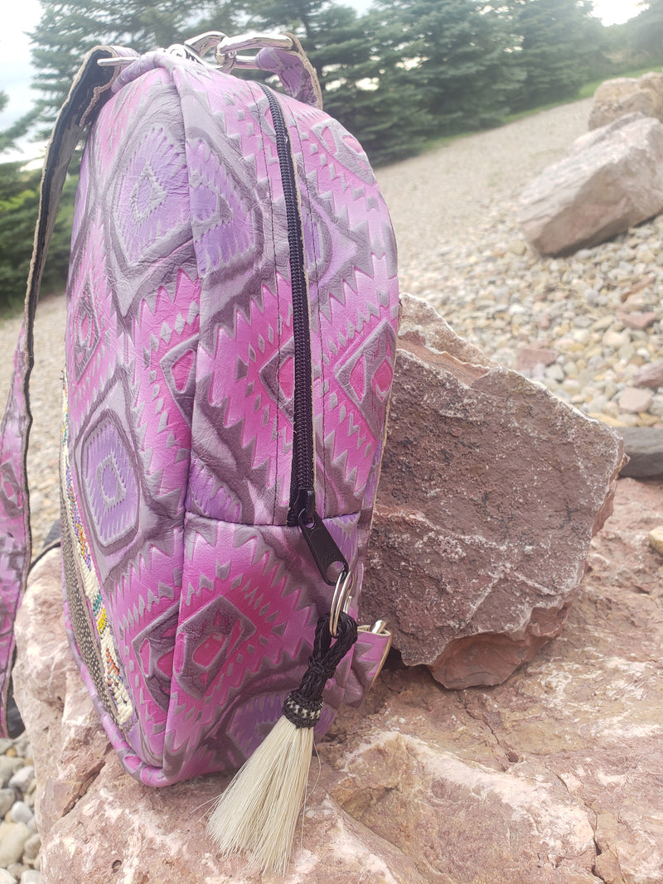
[request] What's the straight distance from the black zipper at (301, 373) over to the beaded cord wrap at (319, 671)?
(A) 119 millimetres
(B) 82 millimetres
[reply] (A)
[request] From this vantage point, how far off is the beaded cord wrap?
(A) 81 millimetres
(B) 136 millimetres
(C) 231 millimetres
(D) 391 millimetres
[reply] (D)
[request] Tell me the distance from the camera to the spot at (243, 203).
(A) 1592 millimetres
(B) 186 millimetres
(C) 778 millimetres
(D) 380 millimetres
[reply] (D)
[request] Is the separation between the black zipper and the camera under 600 millimetres?
(A) No
(B) Yes
[reply] (B)
[request] How far into the scene is the silver d-ring at (341, 601), counting from the camera?
(A) 913 millimetres
(B) 389 millimetres
(C) 1398 millimetres
(D) 596 millimetres
[reply] (B)
